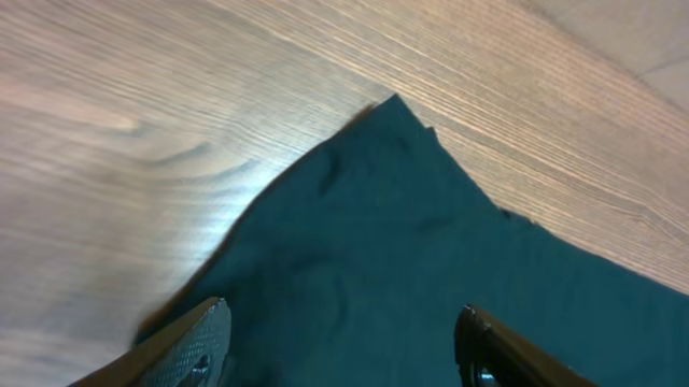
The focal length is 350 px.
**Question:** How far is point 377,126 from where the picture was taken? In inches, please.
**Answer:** About 10.3 inches.

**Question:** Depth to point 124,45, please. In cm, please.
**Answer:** About 20.2 centimetres.

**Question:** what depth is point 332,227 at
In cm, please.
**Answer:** About 24.0 centimetres.

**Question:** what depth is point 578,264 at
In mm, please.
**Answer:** About 333 millimetres.

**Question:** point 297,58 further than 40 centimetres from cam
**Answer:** No.

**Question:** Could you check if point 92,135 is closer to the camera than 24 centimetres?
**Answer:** Yes.

